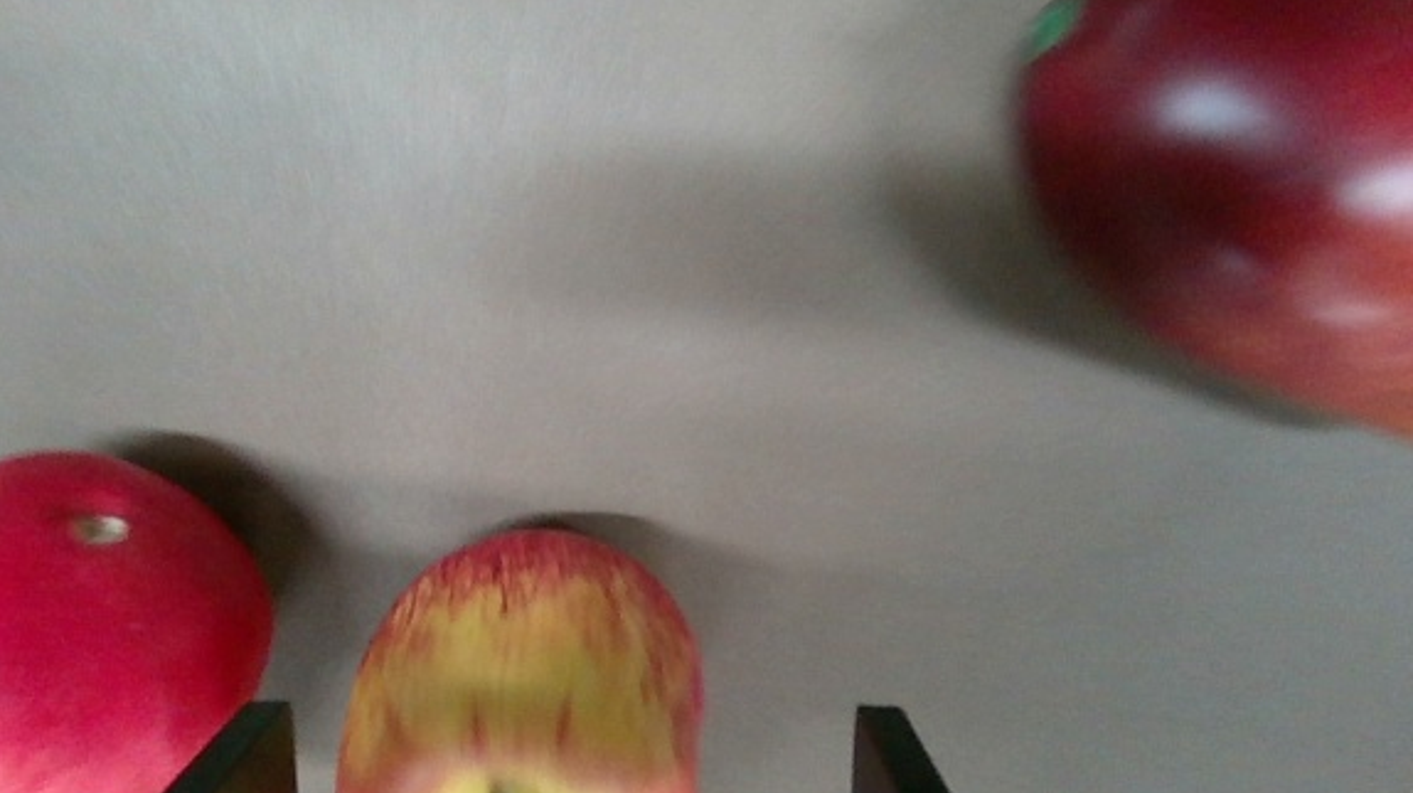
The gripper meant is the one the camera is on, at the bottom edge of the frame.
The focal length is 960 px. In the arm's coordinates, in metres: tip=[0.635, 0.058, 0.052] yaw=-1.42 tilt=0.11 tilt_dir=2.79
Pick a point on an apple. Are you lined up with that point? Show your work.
Apple: pixel (520, 742)
Going straight down, the gripper lands at: (573, 757)
Error right in the image: about -0.007 m
Error up in the image: about 0.009 m
Image right, in the arm's axes = (cos(yaw), sin(yaw)) = (cos(-1.42), sin(-1.42)) = (0.150, -0.989)
Image up, in the arm's axes = (-sin(yaw), cos(yaw)) = (0.989, 0.150)
Move = error right * image right + error up * image up = -0.007 * (0.150, -0.989) + 0.009 * (0.989, 0.150) = (0.008, 0.008) m
New position = tip + move = (0.635, 0.058) + (0.008, 0.008) = (0.643, 0.066) m
Length of the move = sqrt(0.008^2 + 0.008^2) = 0.011 m
Lined up (within 0.02 m)? 0.011 < 0.02, so yes
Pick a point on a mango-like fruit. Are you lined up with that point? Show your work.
Mango-like fruit: pixel (1241, 163)
Going straight down, the gripper lands at: (573, 757)
Error right in the image: about 0.100 m
Error up in the image: about 0.097 m
Image right, in the arm's axes = (cos(yaw), sin(yaw)) = (cos(-1.42), sin(-1.42)) = (0.150, -0.989)
Image up, in the arm's axes = (-sin(yaw), cos(yaw)) = (0.989, 0.150)
Move = error right * image right + error up * image up = 0.100 * (0.150, -0.989) + 0.097 * (0.989, 0.150) = (0.111, -0.084) m
New position = tip + move = (0.635, 0.058) + (0.111, -0.084) = (0.746, -0.026) m
Length of the move = sqrt(0.111^2 + (-0.084)^2) = 0.139 m
Lined up (within 0.02 m)? 0.139 >= 0.02, so no
